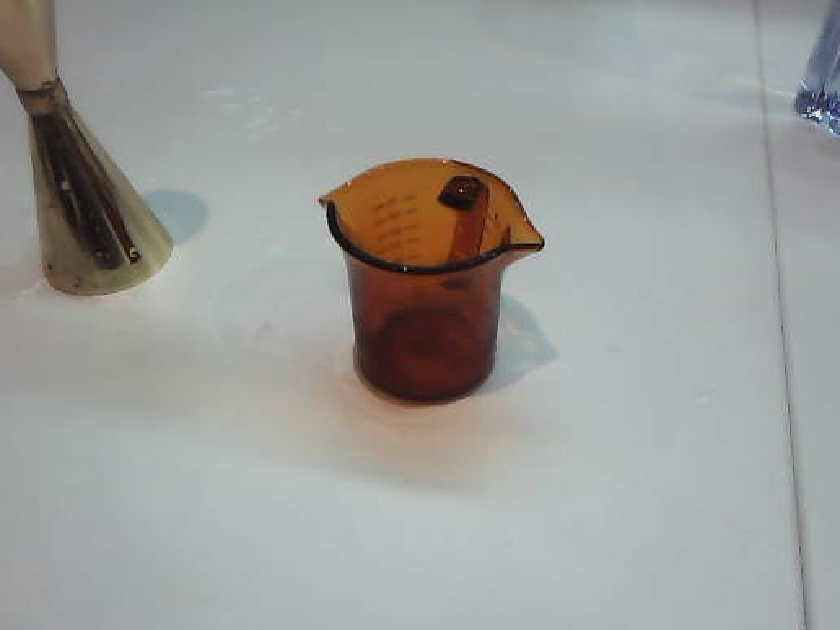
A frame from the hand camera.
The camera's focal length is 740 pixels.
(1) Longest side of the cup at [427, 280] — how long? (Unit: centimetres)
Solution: 8.0
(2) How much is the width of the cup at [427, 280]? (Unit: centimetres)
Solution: 5.3
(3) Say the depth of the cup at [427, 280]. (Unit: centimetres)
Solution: 21.2
